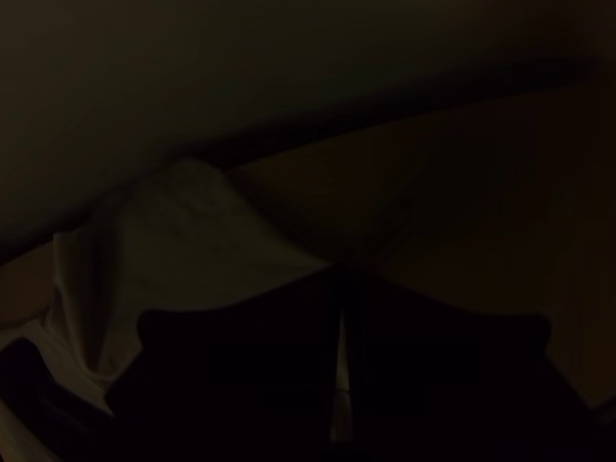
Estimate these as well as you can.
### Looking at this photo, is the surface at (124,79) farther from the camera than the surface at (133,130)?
Nope.

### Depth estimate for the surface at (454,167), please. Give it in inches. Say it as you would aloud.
Five inches.

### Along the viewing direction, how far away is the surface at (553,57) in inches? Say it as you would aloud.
Five inches.

